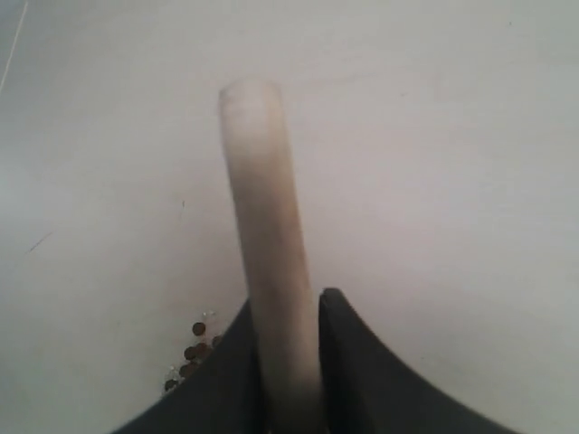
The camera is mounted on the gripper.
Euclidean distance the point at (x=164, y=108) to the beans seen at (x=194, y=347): 7.4 in
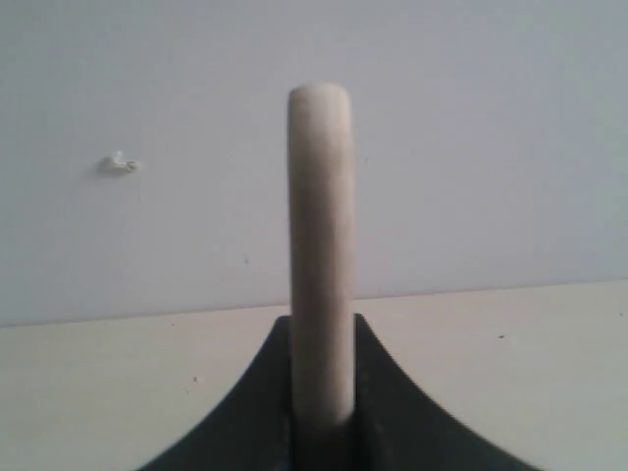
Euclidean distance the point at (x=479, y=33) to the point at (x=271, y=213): 7.5 in
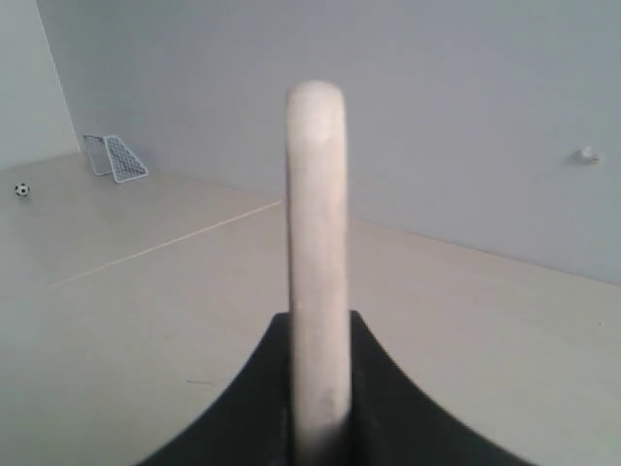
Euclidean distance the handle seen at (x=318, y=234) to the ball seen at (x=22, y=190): 56.6 in
